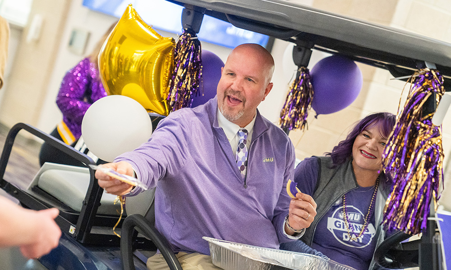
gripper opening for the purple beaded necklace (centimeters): 12
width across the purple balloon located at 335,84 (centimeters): 23
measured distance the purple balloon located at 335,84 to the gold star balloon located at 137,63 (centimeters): 86
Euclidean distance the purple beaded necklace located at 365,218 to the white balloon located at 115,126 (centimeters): 113
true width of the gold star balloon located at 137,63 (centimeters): 38
